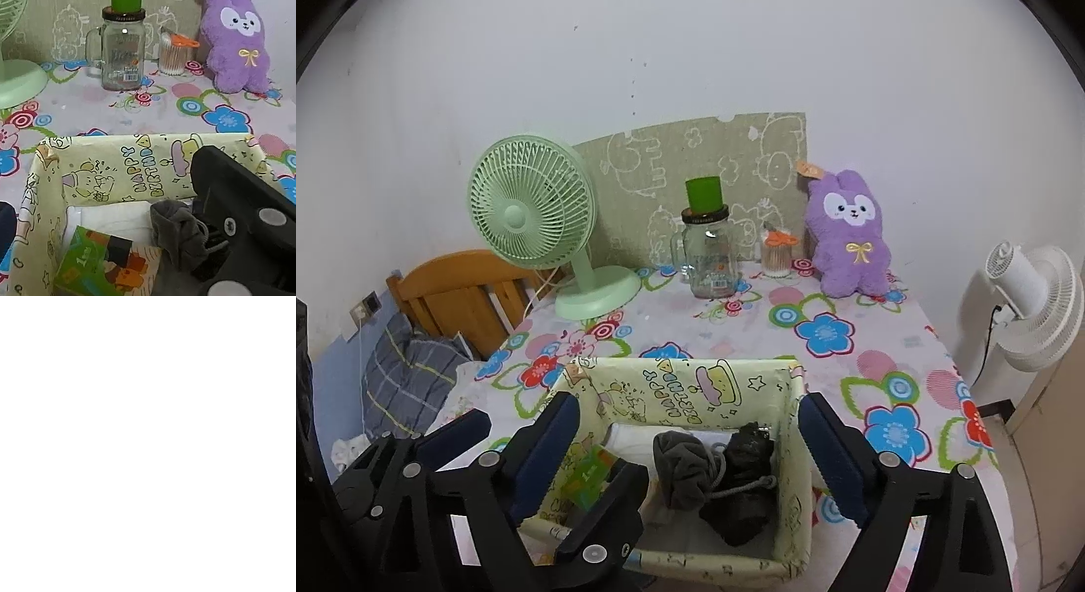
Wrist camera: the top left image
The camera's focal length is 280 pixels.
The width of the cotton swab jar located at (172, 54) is 0.069 m.
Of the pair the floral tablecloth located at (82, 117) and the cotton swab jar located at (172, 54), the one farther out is the cotton swab jar.
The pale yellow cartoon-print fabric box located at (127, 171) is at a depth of 0.249 m.
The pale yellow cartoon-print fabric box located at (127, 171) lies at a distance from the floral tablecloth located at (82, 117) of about 0.199 m.
